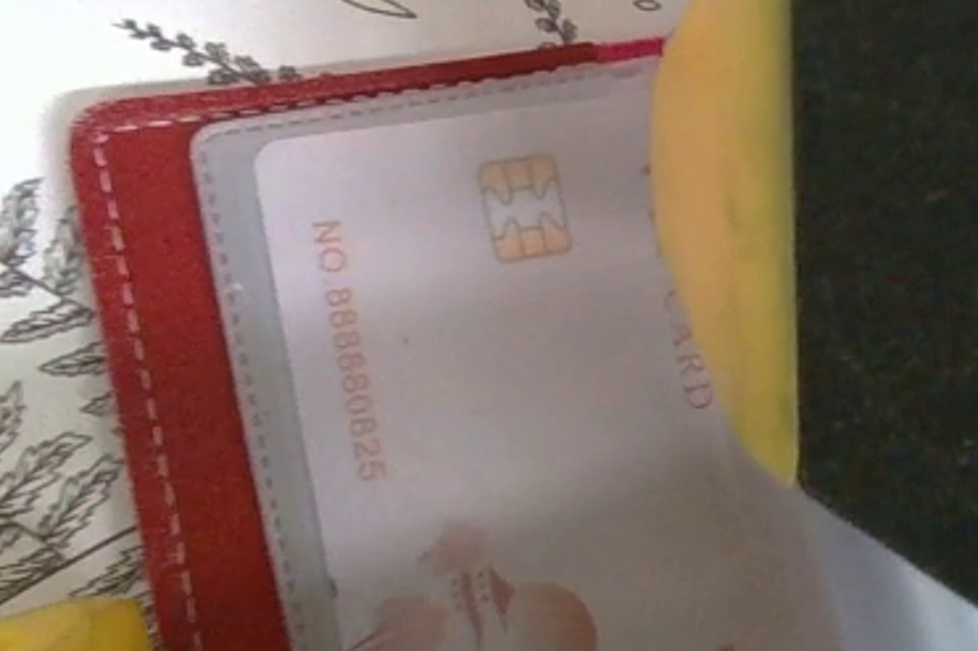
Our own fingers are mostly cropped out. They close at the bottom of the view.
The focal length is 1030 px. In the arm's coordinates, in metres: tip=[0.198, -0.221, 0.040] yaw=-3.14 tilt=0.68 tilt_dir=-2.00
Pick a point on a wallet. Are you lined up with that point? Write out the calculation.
Wallet: pixel (502, 631)
Going straight down, the gripper lands at: (598, 601)
Gap right in the image ≈ -0.011 m
Gap up in the image ≈ -0.003 m
Image right, in the arm's axes = (cos(yaw), sin(yaw)) = (cos(-3.14), sin(-3.14)) = (-1.000, -0.002)
Image up, in the arm's axes = (-sin(yaw), cos(yaw)) = (0.002, -1.000)
Move = gap right × image right + gap up × image up = -0.011 × (-1.000, -0.002) + (-0.003) × (0.002, -1.000) = (0.011, 0.003) m
New position = tip + move = (0.198, -0.221) + (0.011, 0.003) = (0.209, -0.218) m
Length of the move = √(0.011² + 0.003²) = 0.011 m
Lined up (within 0.02 m)? 0.011 < 0.02, so yes
